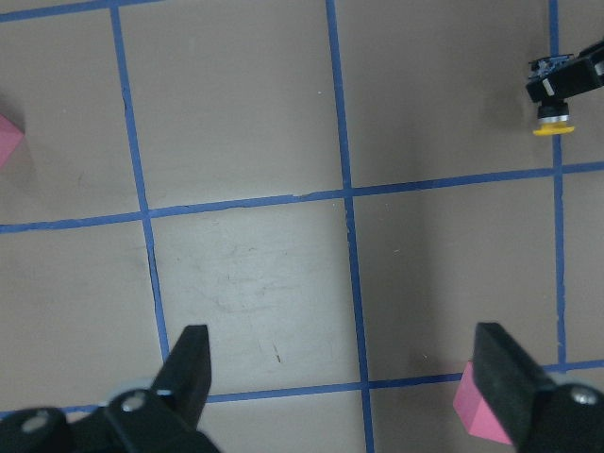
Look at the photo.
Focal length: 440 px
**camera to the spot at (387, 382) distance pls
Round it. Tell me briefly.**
Estimated at 54 cm.

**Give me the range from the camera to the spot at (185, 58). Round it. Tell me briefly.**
Looks like 50 cm.

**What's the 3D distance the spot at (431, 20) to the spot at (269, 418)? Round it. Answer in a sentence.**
My estimate is 51 cm.

